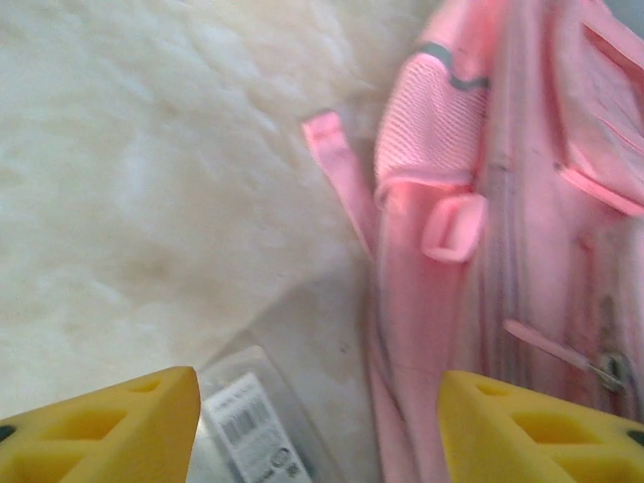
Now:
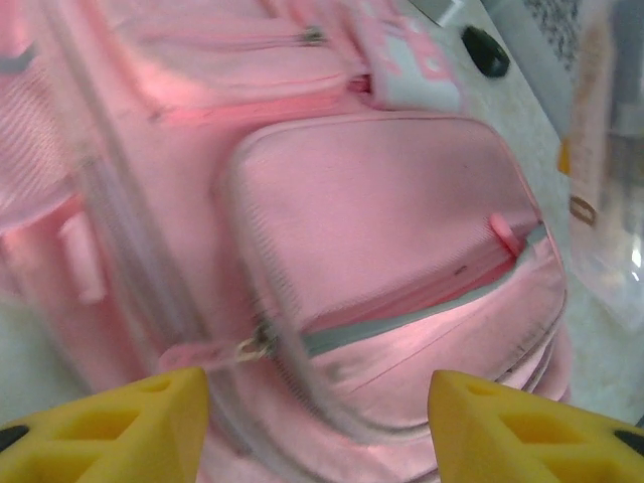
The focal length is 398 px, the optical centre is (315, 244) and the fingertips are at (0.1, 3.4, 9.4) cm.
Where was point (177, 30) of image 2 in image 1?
[606, 115]
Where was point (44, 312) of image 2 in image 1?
[387, 245]
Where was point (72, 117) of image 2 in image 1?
[503, 134]
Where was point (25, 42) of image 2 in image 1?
[476, 74]
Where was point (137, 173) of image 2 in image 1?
[526, 195]
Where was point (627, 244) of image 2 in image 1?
out of view
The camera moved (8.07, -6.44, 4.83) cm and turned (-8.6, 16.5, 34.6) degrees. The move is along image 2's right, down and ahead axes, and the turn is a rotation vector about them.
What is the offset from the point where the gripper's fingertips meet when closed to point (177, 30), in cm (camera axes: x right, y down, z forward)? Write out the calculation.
Match in image 1: (606, 115)
Lens distortion: small
Without the rotation = (606, 115) rotated by (8.6, -16.5, -34.6) degrees = (350, -40)
Disparity in x = 350 - 177 = 173 px
Pixels from centre = 350 - 315 = 35 px
Depth = (focal length × move right - pixels from centre × move ahead) / disparity = (398 × 8.07 - 35 × 4.83) / 173 = (3211.86 - 169.05) / 173 = 3042.81 / 173 = 17.6 cm
Right of the camera ≈ -6.2 cm
Down from the camera ≈ -9.6 cm
Offset = (right, down, depth) - fingertips = (-6.2, -9.6, 17.6) - (0.1, 3.4, 9.4) = (-6.3, -13.0, 8.2) cm
Would closing now pinch that exact spot? no
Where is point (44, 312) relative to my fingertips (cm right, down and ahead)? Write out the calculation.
Match in image 1: (387, 245)
Lens distortion: small
Without the rotation = (387, 245) rotated by (8.6, -16.5, -34.6) degrees = (248, 181)
Disparity in x = 248 - 44 = 204 px
Pixels from centre = 248 - 315 = -67 px
Depth = (focal length × move right - pixels from centre × move ahead) / disparity = (398 × 8.07 - (-67) × 4.83) / 204 = (3211.86 - (-323.61)) / 204 = 3535.47 / 204 = 17.3 cm
Right of the camera ≈ -12.0 cm
Down from the camera ≈ 3.0 cm
Offset = (right, down, depth) - fingertips = (-12.0, 3.0, 17.3) - (0.1, 3.4, 9.4) = (-12.1, -0.4, 7.9) cm
Would closing now pinch that exact spot? no
